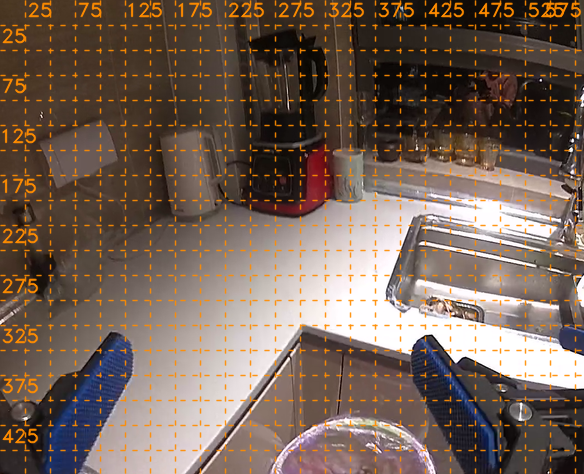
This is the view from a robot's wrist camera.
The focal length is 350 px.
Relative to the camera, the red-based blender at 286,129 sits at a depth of 33.3 in.
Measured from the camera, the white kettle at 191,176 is 34.5 in away.
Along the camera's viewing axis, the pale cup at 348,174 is 36.2 in out.
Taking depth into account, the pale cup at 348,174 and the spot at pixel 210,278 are 18.7 in apart.
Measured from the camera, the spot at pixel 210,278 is 26.6 in away.
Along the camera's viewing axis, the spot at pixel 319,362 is 22.9 in out.
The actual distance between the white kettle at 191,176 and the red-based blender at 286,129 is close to 11.0 in.
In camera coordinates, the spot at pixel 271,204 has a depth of 35.8 in.
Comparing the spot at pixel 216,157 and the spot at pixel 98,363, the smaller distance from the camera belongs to the spot at pixel 98,363.
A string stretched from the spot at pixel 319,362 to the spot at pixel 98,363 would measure 21.3 in.
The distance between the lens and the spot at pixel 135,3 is 28.2 in.
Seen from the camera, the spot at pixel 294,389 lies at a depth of 23.9 in.
